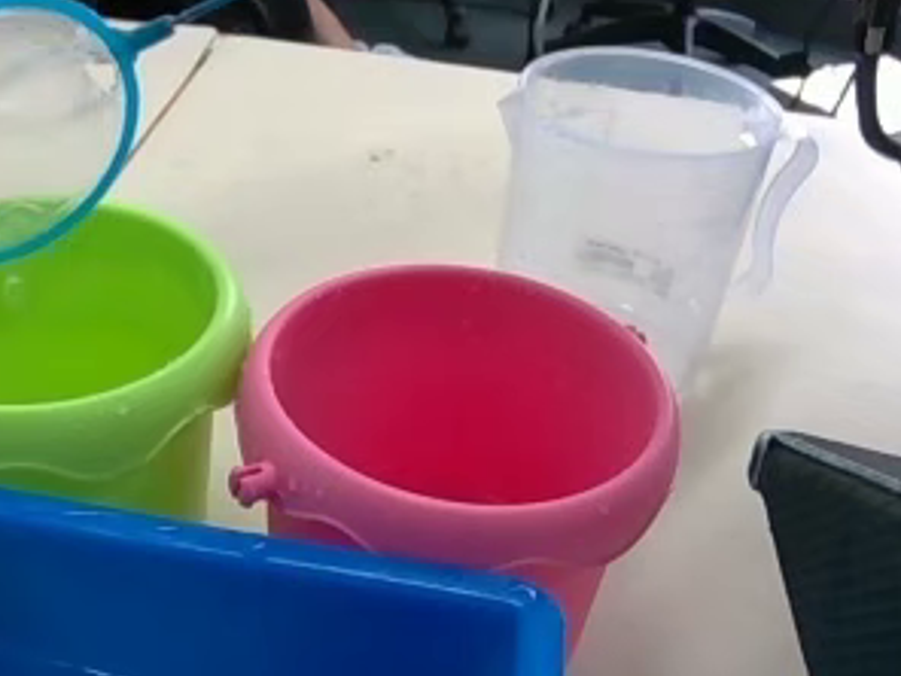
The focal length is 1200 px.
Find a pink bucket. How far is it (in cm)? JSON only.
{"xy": [458, 415], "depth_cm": 36.1}
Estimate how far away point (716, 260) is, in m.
0.409
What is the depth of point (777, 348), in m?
0.513
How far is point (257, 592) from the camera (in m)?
0.261
